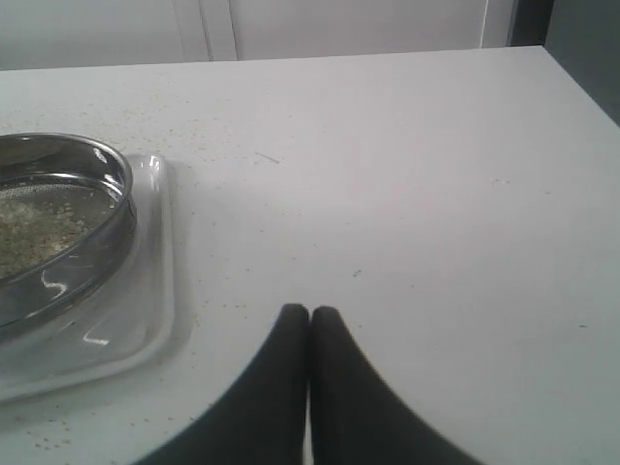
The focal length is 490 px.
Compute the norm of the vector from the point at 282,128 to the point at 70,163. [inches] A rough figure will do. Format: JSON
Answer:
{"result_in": 8}
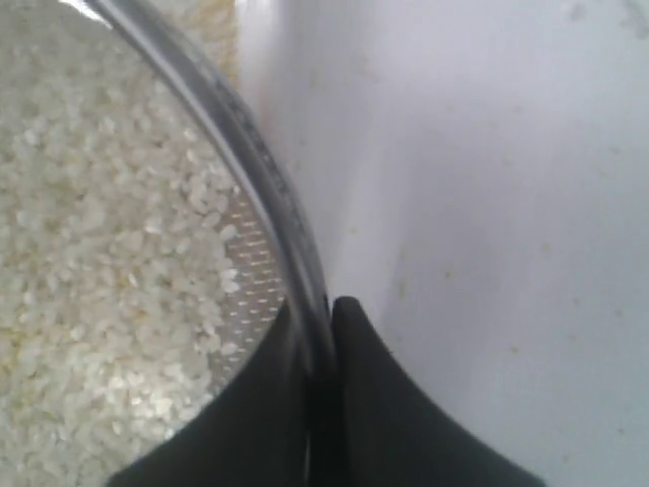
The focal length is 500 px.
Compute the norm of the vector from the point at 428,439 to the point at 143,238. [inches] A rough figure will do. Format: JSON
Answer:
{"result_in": 3}
